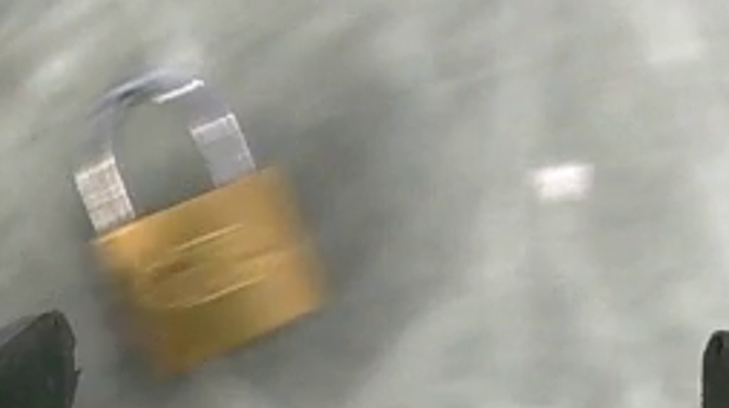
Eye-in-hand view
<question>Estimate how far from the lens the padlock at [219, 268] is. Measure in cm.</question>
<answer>22.4</answer>
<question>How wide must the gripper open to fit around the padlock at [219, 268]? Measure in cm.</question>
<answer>3.9</answer>
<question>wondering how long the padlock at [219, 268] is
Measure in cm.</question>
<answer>5.9</answer>
